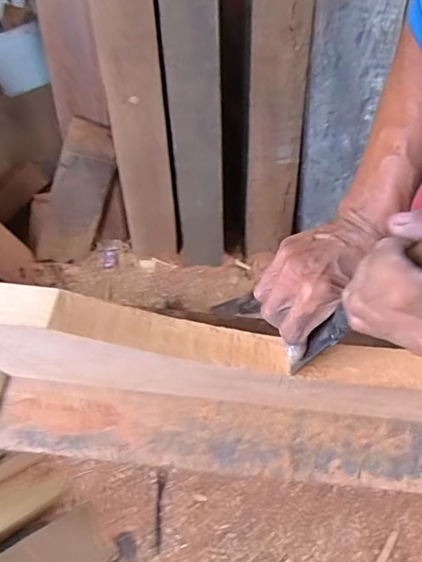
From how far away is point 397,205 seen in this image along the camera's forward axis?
367 millimetres

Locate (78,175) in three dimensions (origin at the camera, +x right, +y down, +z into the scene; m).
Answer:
(-0.313, -0.261, 1.168)

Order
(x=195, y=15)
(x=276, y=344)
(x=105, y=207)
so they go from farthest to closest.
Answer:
(x=105, y=207) → (x=195, y=15) → (x=276, y=344)

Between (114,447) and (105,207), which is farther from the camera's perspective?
(105,207)

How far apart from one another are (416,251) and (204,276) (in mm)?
1015

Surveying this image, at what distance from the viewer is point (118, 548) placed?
868 millimetres

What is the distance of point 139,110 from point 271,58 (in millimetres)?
298

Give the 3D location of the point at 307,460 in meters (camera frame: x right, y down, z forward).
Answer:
(0.109, 0.196, 0.526)

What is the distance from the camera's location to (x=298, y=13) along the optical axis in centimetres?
88.4

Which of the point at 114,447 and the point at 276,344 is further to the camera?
the point at 114,447

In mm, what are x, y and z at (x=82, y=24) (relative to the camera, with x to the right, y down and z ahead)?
(-279, -573, 1056)

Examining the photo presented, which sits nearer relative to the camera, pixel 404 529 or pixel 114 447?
pixel 114 447

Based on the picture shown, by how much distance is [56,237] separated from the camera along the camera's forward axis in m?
1.242

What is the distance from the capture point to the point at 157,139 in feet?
3.516

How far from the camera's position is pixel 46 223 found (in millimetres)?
1247

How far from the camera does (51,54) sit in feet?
3.494

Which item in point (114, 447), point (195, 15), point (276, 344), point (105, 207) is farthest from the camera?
point (105, 207)

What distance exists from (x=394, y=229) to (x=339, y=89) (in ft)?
2.303

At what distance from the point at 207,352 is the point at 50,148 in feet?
3.777

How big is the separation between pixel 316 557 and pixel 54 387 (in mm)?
518

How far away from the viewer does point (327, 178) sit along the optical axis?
104.1 cm

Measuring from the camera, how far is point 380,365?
1.426 ft

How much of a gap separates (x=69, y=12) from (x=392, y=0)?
0.674 meters
